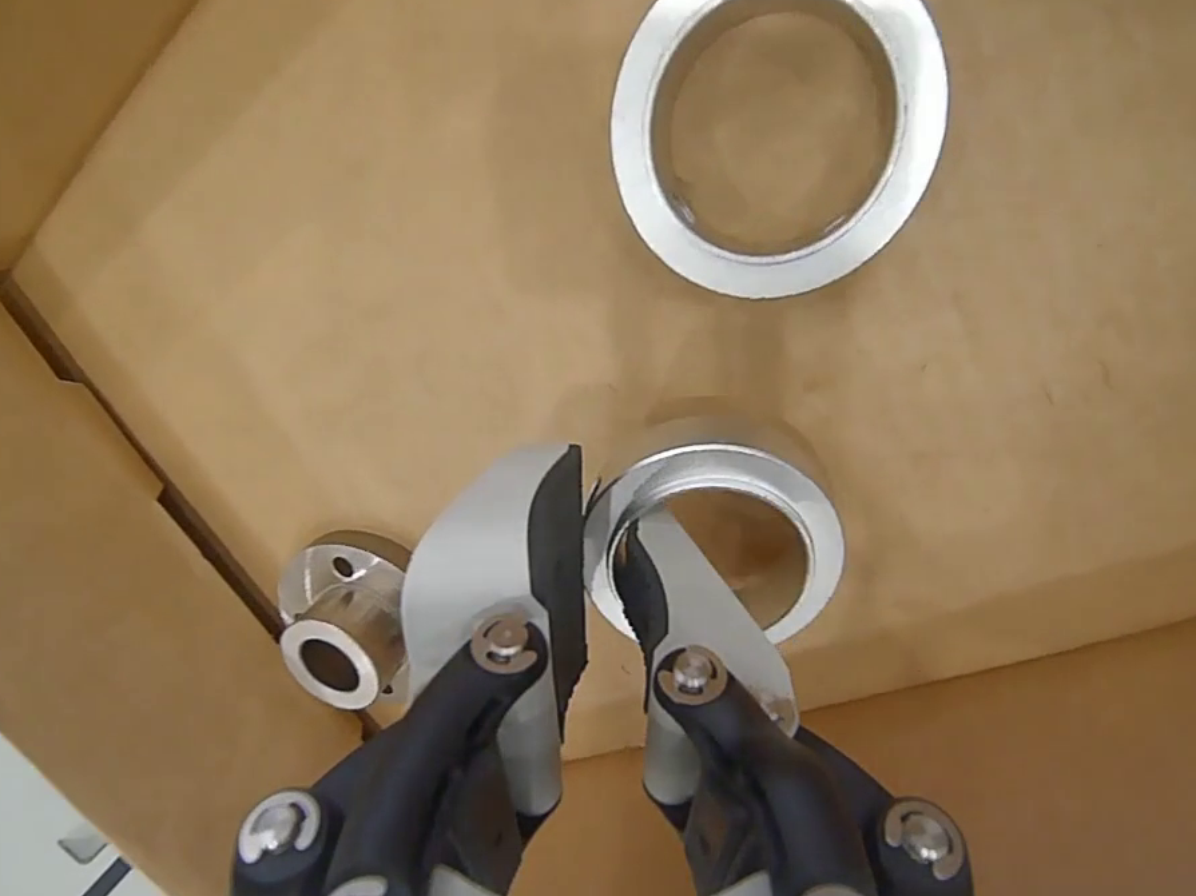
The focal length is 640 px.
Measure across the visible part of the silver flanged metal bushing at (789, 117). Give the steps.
Actual span ≈ 4.9 cm
Edge pixels: (622, 62), (934, 166)
Span in pixels = √((934 − 622)² + (166 − 62)²) = 329 px
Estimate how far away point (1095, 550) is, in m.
0.12
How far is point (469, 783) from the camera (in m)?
0.08
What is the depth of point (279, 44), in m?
0.12
